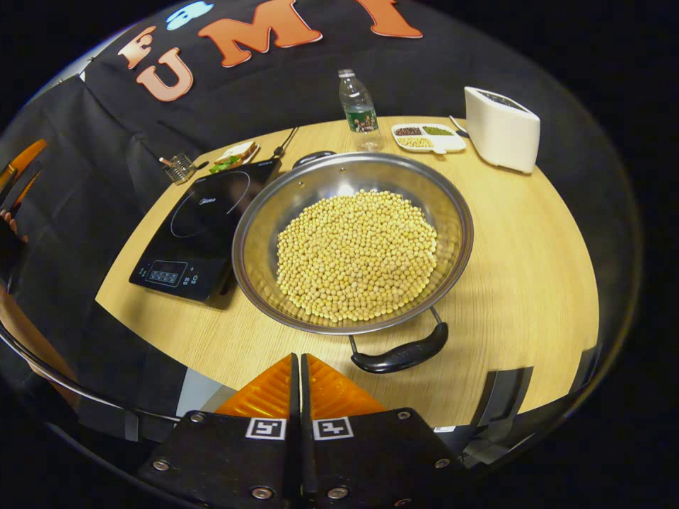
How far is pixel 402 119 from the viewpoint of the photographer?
1.777 feet

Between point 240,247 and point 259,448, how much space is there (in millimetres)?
229

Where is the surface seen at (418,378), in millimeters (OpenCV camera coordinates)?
(84, 130, 187)

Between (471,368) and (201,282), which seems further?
(201,282)

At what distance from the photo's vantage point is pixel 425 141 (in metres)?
0.401

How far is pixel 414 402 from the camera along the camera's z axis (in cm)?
17.1

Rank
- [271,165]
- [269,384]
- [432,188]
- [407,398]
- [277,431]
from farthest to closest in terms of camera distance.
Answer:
[271,165] → [432,188] → [407,398] → [269,384] → [277,431]

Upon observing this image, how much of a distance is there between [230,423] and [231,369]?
21.5 centimetres

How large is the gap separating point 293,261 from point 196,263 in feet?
0.499

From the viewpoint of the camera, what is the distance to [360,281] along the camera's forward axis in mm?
242

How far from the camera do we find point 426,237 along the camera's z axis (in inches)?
10.09

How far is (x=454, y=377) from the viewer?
178 millimetres

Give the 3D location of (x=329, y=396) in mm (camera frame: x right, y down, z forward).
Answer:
(-1, 72, 88)

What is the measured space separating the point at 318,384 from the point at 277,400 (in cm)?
2.5

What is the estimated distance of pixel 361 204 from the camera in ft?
1.011

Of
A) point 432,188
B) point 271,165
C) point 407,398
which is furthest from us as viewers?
point 271,165

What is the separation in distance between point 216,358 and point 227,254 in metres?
0.161

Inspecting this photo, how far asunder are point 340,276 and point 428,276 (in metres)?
0.094

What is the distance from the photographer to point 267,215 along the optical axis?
0.963 feet

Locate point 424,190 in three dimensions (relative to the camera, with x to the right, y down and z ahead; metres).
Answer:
(0.106, -0.089, 0.263)

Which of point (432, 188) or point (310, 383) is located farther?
point (432, 188)

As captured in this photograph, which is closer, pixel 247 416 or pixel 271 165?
pixel 247 416

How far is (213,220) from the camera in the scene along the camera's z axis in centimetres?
34.7
